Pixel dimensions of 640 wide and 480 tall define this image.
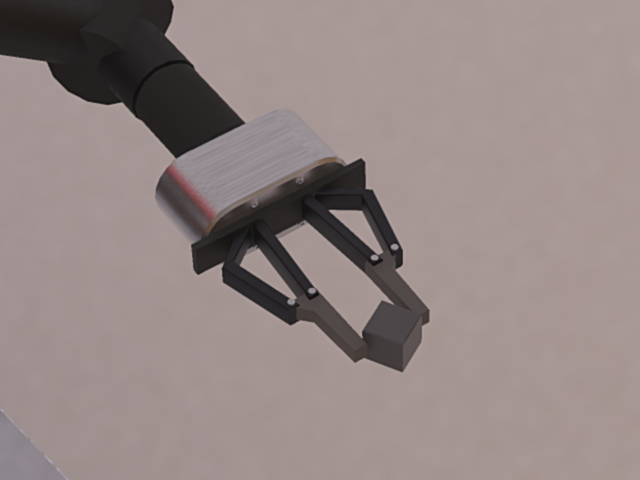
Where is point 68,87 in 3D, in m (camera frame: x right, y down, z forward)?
(-0.170, -0.103, 1.503)

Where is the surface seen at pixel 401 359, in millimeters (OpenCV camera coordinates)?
(48, 70, 1310)

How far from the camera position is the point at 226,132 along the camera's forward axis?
4.618ft

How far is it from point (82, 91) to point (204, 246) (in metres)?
0.199

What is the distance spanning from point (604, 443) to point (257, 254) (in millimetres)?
455

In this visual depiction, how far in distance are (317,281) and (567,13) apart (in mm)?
534

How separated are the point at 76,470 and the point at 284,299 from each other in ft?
3.326

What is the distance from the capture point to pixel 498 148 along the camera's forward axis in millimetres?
2600

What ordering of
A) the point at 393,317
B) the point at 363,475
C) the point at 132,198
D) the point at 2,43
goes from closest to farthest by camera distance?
the point at 393,317, the point at 2,43, the point at 363,475, the point at 132,198

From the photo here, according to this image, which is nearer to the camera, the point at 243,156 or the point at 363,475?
the point at 243,156

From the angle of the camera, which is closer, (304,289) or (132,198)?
(304,289)

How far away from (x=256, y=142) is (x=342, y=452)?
3.130ft

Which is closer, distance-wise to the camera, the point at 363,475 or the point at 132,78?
the point at 132,78

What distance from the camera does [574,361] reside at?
238.0cm

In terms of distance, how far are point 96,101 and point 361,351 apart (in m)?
0.306

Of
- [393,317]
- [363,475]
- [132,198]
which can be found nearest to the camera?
[393,317]

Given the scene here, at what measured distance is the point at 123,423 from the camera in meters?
2.339

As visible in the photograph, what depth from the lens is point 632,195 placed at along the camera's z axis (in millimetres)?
2543

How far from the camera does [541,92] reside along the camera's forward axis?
2.662 meters

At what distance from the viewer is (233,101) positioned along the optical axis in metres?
2.665

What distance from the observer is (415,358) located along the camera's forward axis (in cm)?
238.8

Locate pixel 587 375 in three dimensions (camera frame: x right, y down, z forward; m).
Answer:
(0.284, 0.144, 2.366)

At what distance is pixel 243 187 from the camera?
1.370 m
